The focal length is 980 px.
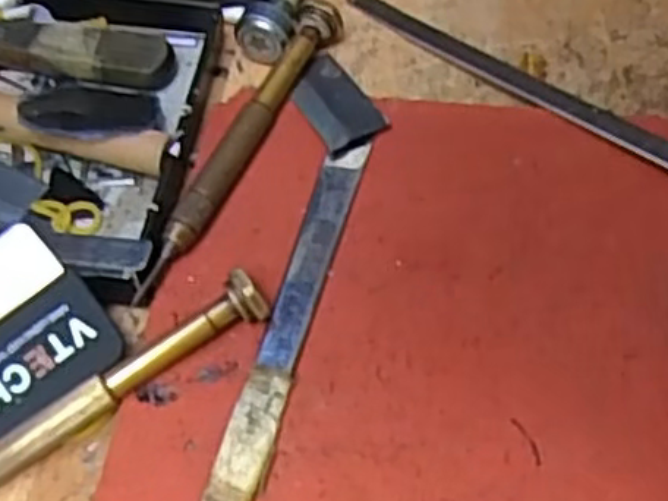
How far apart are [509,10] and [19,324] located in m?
0.17

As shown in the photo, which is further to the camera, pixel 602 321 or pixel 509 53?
pixel 509 53

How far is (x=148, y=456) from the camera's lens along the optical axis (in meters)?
0.22

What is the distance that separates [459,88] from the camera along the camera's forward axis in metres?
0.28

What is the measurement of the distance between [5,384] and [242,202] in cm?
7.6

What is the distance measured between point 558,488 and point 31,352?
12.4 centimetres

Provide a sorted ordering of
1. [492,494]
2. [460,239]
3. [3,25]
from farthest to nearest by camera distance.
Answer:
1. [3,25]
2. [460,239]
3. [492,494]

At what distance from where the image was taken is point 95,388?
22.4 cm

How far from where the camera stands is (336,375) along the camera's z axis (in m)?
0.23

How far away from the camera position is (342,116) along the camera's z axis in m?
0.27

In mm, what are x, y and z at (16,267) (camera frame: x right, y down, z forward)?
(-77, 4, 233)

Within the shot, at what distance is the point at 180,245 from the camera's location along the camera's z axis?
245 mm

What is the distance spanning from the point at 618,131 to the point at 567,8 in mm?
57

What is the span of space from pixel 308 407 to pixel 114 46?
12.3cm

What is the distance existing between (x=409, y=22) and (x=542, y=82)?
47 millimetres

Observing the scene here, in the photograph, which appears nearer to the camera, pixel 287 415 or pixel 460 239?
pixel 287 415

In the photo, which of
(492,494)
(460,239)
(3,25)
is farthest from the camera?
(3,25)

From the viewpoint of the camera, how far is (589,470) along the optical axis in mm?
214

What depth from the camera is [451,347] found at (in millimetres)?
232

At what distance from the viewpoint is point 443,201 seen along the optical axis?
10.08 inches

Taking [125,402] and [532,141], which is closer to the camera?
[125,402]

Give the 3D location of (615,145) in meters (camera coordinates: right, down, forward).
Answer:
(0.074, -0.027, 0.259)

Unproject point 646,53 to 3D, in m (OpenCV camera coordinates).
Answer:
(0.090, -0.057, 0.286)
